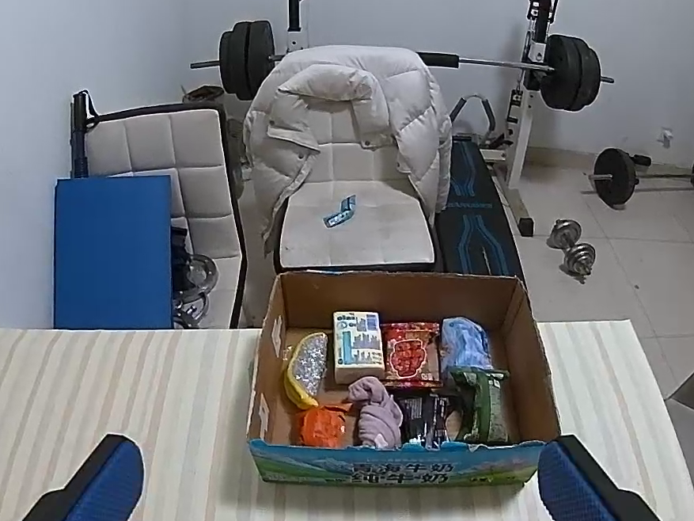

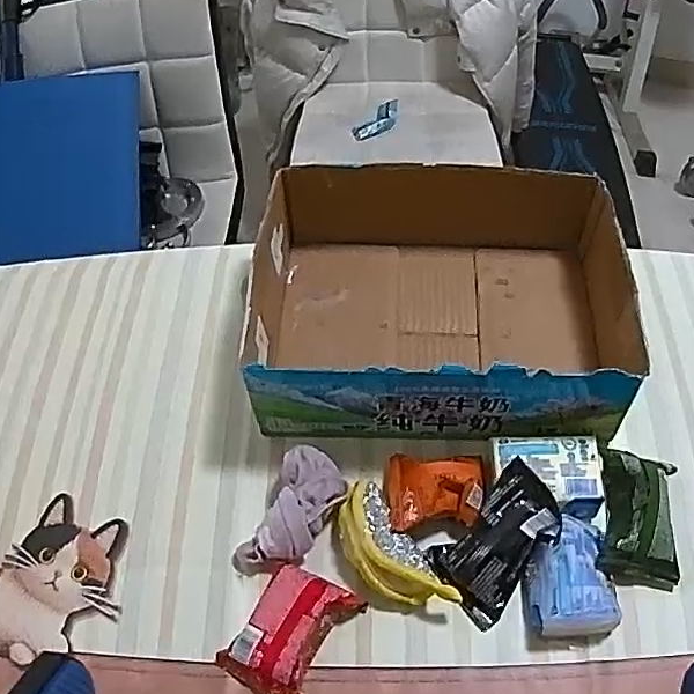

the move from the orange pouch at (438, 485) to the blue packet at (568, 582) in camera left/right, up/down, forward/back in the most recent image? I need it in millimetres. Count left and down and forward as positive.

(-98, 74, -44)

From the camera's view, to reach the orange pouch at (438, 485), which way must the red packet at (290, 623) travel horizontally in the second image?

right

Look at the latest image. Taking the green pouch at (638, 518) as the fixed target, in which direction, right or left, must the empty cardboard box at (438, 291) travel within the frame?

right

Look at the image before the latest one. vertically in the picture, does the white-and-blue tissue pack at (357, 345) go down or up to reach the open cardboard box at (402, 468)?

down

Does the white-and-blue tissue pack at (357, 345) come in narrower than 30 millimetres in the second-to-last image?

no

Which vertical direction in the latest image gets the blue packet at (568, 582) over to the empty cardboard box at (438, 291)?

up

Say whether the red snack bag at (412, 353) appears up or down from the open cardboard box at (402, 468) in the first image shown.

up

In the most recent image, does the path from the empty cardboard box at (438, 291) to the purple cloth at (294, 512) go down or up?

down

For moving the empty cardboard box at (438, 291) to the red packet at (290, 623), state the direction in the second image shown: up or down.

down

